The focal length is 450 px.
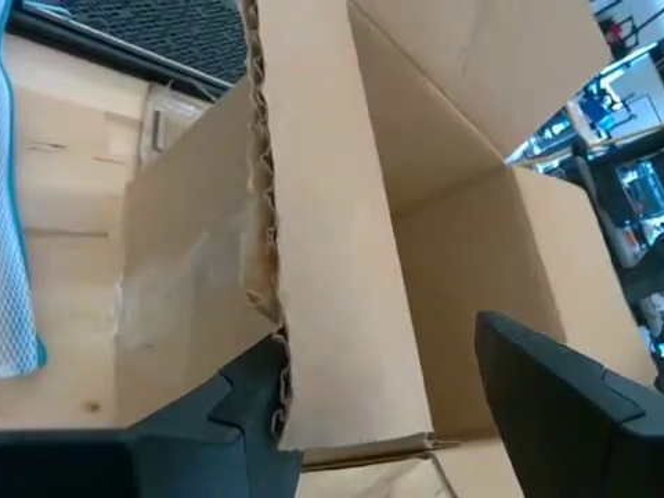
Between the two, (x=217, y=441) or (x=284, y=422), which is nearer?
(x=217, y=441)

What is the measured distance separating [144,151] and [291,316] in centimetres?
44.3

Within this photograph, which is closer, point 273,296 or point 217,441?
point 217,441

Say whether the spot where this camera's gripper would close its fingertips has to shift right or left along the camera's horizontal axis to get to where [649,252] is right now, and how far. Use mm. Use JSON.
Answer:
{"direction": "right", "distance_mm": 445}

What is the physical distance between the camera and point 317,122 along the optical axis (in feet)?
0.369

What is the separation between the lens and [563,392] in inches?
2.61

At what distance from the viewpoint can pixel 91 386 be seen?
356mm

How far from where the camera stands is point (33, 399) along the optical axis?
0.325 metres

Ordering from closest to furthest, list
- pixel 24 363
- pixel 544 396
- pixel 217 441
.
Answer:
pixel 217 441
pixel 544 396
pixel 24 363

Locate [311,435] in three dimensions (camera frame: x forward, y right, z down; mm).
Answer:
(78, -3, 32)

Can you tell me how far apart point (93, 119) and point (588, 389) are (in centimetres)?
48.1

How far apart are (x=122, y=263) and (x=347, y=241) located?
0.361m

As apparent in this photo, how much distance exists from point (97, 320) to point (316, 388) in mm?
352

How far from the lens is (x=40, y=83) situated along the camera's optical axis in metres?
0.411

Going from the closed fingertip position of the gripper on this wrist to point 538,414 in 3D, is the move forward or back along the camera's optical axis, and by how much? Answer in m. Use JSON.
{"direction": "back", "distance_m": 0.034}

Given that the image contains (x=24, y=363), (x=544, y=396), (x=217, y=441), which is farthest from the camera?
(x=24, y=363)

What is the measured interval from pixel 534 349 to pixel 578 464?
0.067 feet

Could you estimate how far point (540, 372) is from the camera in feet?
0.240

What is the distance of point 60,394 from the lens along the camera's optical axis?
338 mm

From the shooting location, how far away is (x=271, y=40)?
4.47 inches

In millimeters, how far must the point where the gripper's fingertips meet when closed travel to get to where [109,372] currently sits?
336

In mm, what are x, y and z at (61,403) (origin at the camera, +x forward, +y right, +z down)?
(337, -197, 113)

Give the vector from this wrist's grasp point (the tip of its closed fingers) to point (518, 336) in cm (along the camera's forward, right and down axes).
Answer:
(-2.3, 1.9, -0.3)

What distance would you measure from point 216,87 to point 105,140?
0.183m

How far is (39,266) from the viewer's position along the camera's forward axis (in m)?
0.358

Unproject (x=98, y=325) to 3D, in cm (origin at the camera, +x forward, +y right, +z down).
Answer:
(37.7, -19.0, 6.3)

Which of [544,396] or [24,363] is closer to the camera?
[544,396]
